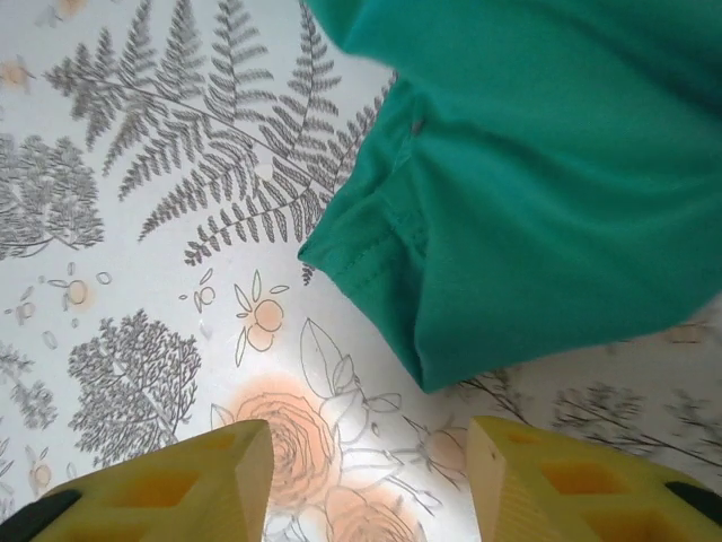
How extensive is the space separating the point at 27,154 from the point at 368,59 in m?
0.144

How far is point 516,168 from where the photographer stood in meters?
0.114

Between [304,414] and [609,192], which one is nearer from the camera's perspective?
[609,192]

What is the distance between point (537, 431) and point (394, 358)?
5.9cm

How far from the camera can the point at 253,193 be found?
0.489 ft

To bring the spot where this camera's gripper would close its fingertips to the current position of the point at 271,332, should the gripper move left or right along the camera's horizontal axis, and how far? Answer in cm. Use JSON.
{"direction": "left", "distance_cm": 3.2}

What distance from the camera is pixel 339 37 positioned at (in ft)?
0.450

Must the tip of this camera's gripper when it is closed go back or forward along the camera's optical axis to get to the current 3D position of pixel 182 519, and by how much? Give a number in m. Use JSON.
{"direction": "back", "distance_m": 0.037}

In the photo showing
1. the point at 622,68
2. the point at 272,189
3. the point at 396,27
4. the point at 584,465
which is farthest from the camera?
the point at 272,189

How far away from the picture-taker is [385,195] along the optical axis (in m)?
0.130

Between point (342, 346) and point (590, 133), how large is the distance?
90mm

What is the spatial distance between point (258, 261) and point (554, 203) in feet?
0.302

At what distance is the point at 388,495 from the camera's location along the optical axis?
5.23 inches

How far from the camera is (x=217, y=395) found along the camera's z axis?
0.149 m

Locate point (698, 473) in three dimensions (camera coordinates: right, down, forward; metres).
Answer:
(0.086, 0.052, 0.112)

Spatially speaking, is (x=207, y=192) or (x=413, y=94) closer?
(x=413, y=94)

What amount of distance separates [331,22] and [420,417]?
124 millimetres

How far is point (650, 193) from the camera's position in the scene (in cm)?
10.5

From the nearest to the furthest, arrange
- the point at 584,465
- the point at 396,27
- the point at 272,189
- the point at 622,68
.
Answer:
the point at 584,465 → the point at 622,68 → the point at 396,27 → the point at 272,189

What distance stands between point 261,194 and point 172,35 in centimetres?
7.2

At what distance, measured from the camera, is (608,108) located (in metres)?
0.102

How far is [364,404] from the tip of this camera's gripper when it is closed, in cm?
4.3

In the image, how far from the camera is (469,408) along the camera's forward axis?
0.420ft

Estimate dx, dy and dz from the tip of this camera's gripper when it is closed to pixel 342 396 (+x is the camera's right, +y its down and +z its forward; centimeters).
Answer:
(-0.8, 0.4, 4.5)

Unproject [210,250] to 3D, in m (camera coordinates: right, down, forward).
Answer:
(-0.053, -0.007, 0.152)

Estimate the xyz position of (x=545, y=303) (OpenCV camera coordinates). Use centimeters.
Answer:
(4.8, 0.9, 11.7)
